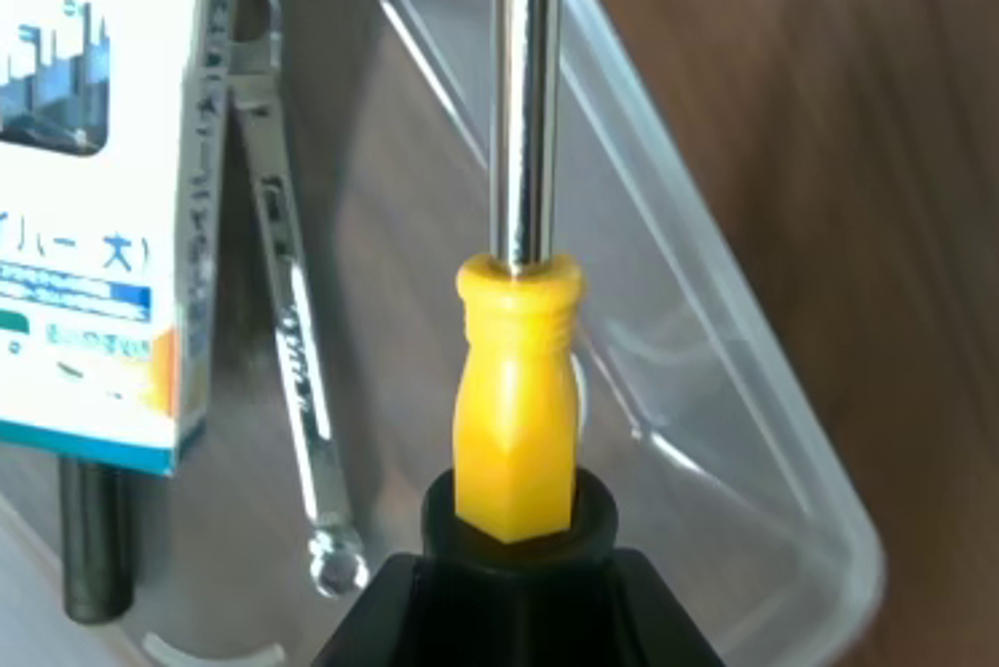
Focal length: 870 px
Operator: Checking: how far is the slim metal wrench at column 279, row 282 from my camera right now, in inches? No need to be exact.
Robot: 9
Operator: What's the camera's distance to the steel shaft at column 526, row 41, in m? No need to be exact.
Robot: 0.07
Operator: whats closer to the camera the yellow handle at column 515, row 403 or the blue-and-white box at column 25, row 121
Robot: yellow handle
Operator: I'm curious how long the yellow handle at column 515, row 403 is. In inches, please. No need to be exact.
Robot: 1
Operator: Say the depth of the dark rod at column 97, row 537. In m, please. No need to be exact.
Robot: 0.23
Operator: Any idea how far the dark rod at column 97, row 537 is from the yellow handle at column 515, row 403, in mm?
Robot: 188
